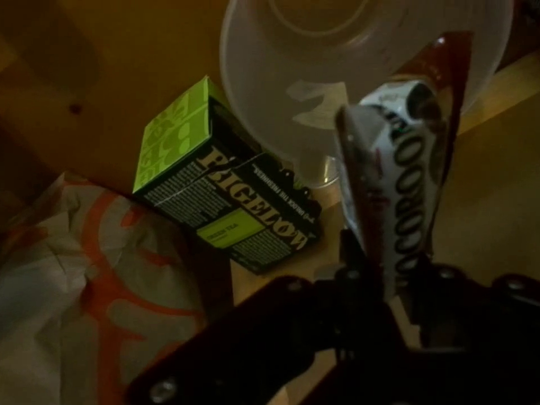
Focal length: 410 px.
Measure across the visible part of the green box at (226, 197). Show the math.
Physical size ≈ 15.0 cm
Edge pixels: (155, 118), (282, 260)
Size in pixels = √((282 − 155)² + (260 − 118)²) = 191 px
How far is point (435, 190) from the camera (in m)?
0.110
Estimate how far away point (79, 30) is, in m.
0.280
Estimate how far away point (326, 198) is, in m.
0.369
